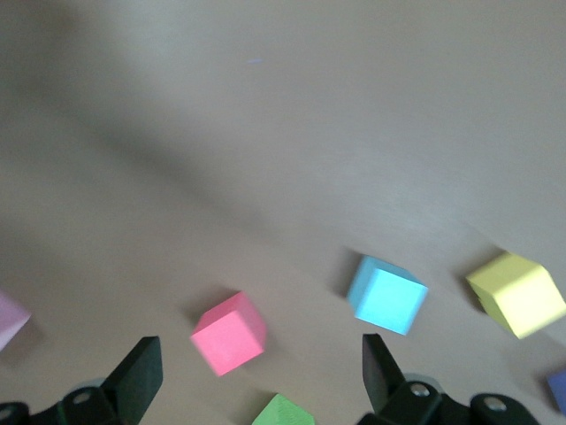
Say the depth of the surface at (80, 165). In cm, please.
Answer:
~41.3 cm
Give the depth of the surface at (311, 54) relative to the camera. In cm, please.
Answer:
~39.2 cm
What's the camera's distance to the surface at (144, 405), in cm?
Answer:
~13.1 cm
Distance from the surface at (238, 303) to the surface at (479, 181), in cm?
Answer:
~32.5 cm
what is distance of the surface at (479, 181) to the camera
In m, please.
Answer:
~0.412 m
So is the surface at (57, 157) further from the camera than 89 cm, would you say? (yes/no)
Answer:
No
